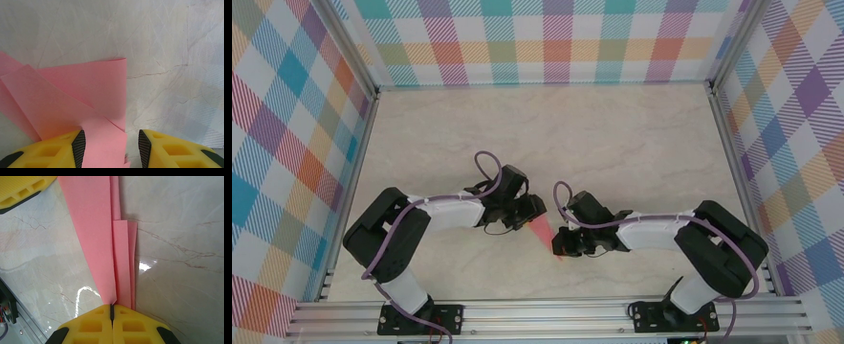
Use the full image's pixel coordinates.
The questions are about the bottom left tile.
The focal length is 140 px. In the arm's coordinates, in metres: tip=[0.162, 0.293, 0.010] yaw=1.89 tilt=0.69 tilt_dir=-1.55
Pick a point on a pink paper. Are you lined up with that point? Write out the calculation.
Pink paper: at (94, 229)
Where the gripper would land if it went straight down: (115, 309)
Offset right in the image ≈ -0.013 m
Offset up in the image ≈ 0.055 m
Image right, in the arm's axes = (cos(yaw), sin(yaw)) = (cos(1.89), sin(1.89)) = (-0.314, 0.949)
Image up, in the arm's axes = (-sin(yaw), cos(yaw)) = (-0.949, -0.314)
Move = offset right · image right + offset up · image up = -0.013 · (-0.314, 0.949) + 0.055 · (-0.949, -0.314) = (-0.048, -0.030) m
Target = tip + move = (0.162, 0.293) + (-0.048, -0.030) = (0.114, 0.263) m
Distance to move = √((-0.048)² + (-0.030)²) = 0.057 m
Lined up (within 0.02 m)? 0.057 ≥ 0.02, so no
